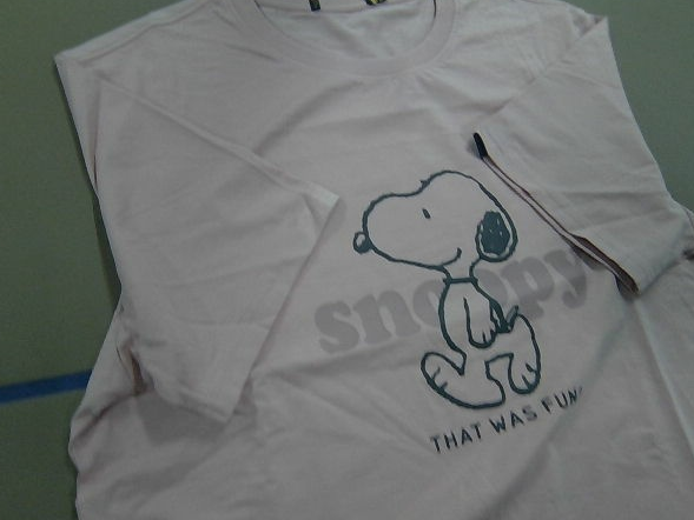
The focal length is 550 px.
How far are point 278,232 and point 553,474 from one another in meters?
0.236

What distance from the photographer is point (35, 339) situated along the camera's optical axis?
0.309 metres

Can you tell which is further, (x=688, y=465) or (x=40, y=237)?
(x=688, y=465)

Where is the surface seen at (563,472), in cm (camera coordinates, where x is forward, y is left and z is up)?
(35.1, -13.9, -13.7)

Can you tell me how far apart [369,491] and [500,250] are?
0.623 ft

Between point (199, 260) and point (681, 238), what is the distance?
1.212 ft

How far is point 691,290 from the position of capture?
42.3 cm

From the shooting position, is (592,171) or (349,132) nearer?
(349,132)

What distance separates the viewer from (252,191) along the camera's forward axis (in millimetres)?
369

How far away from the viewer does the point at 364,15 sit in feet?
1.451

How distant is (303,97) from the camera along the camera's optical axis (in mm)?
403

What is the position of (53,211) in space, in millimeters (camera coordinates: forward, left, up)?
(336, 181, 30)

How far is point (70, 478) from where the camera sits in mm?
289

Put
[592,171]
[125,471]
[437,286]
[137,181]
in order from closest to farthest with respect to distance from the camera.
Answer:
[125,471], [137,181], [437,286], [592,171]

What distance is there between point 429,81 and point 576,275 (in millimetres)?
187

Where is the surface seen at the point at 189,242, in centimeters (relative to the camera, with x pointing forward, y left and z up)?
(34.6, 10.0, 1.1)

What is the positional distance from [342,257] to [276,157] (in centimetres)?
8.5

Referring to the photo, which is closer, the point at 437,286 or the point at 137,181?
the point at 137,181

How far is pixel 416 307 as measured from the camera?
1.202 feet

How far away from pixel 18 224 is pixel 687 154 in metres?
0.512

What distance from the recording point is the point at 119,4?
0.397 meters

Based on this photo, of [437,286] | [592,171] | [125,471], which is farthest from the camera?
[592,171]

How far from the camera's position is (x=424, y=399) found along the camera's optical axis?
1.133ft
